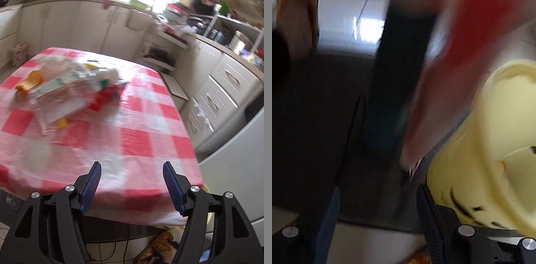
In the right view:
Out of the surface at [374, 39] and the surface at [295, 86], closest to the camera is the surface at [295, 86].
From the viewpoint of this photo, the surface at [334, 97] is 0.445 m away.
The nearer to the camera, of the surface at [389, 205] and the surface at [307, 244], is the surface at [307, 244].
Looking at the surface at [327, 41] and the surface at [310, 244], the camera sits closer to the surface at [310, 244].
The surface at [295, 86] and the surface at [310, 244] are 0.448 m apart.
